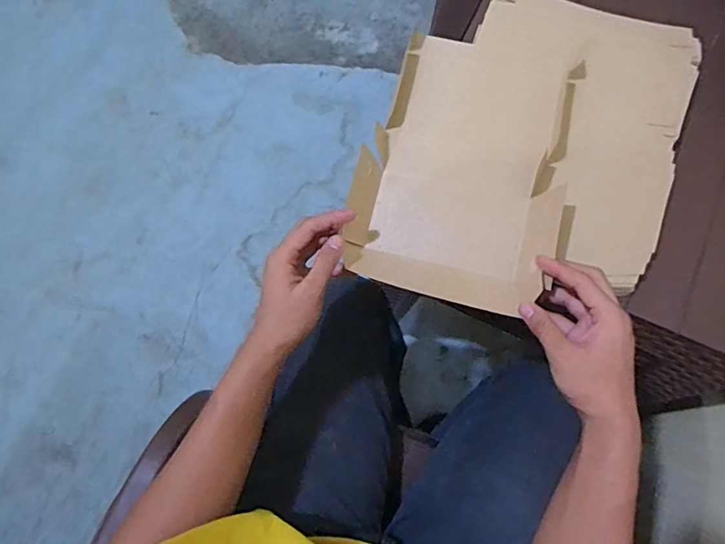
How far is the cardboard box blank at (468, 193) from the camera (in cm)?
54.3
